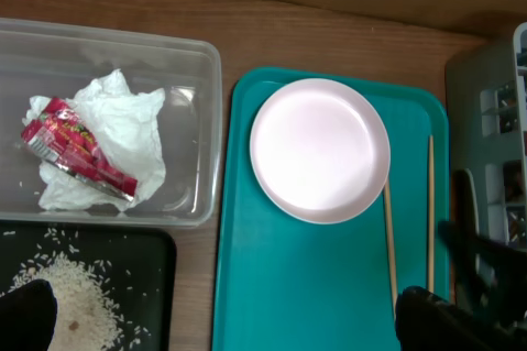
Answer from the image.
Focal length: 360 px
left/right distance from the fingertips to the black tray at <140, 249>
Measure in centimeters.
10.3 to the left

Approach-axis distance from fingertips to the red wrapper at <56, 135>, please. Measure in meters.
0.286

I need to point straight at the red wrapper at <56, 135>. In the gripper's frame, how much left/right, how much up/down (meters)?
0.181 to the left, 0.058 down

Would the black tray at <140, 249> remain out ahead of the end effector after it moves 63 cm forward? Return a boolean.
False

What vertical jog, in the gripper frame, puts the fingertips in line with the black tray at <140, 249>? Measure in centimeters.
19.4 down

